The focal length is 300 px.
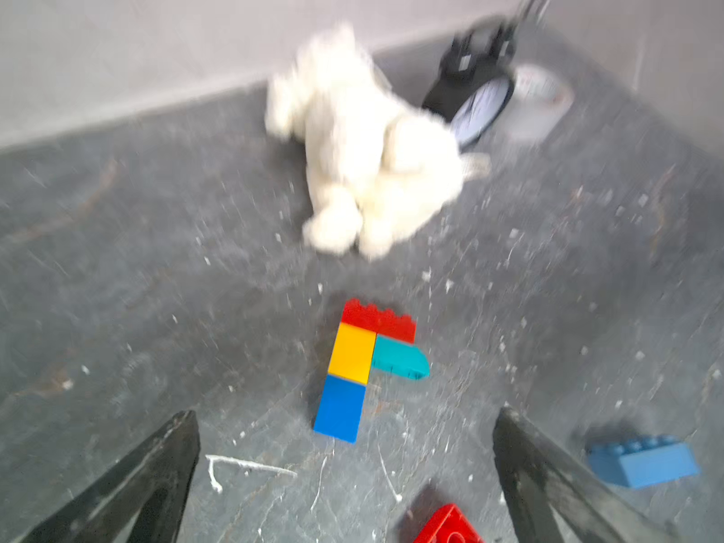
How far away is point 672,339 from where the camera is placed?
340 mm

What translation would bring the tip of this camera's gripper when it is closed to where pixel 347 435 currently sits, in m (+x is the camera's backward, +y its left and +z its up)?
(-0.126, 0.006, -0.064)

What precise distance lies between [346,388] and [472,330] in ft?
0.467

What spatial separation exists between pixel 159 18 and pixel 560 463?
48.2cm

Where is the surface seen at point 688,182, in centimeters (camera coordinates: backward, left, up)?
(-45.7, -46.3, 12.0)

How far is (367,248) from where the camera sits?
0.307 m

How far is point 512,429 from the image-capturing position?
91 mm

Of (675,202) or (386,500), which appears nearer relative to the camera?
(386,500)

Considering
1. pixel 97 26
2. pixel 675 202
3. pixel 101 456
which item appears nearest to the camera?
pixel 101 456

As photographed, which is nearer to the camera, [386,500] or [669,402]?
[386,500]

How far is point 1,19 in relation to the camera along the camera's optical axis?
257 millimetres

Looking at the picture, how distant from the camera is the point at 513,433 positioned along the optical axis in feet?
0.297

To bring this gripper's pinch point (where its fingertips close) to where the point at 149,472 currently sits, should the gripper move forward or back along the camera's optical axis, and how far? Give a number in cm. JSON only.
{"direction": "back", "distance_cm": 2.5}

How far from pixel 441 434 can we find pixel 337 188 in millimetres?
223

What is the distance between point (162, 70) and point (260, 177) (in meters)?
0.189

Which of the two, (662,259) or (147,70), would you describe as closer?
(147,70)

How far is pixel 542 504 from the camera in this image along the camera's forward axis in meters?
0.085

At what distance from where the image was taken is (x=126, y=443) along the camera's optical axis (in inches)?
8.82

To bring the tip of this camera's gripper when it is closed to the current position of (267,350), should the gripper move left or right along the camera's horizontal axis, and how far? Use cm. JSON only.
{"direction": "left", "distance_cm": 7.9}

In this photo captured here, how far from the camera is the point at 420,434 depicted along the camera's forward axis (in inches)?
10.30

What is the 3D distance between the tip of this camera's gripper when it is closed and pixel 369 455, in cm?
17.7

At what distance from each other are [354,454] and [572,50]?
2.455 ft

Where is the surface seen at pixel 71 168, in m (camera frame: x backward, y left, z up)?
(-0.310, 0.319, 0.106)

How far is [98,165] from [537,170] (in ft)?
1.766

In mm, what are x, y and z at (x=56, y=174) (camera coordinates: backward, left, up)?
(-305, 331, 98)

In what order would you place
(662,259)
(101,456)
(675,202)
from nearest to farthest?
1. (101,456)
2. (662,259)
3. (675,202)

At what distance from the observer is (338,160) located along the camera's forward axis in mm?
220
